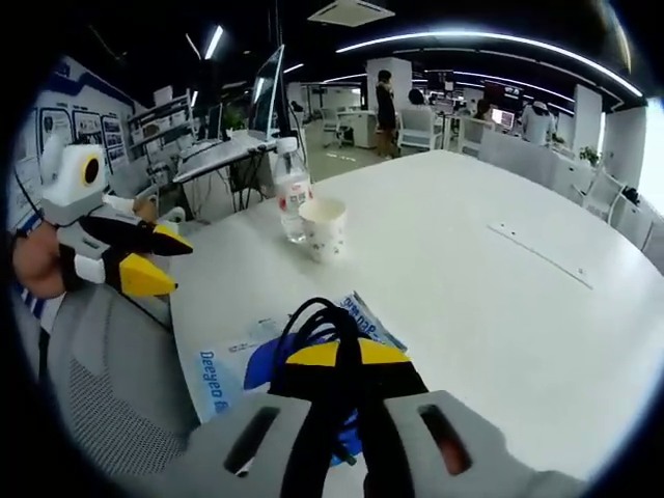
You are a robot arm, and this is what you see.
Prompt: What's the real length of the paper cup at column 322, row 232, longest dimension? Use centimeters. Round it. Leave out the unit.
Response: 10

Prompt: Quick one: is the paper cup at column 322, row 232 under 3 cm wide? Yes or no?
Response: no

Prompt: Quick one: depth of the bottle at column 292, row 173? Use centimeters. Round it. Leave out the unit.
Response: 31

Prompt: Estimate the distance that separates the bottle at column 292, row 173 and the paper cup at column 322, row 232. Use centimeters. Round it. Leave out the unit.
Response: 10

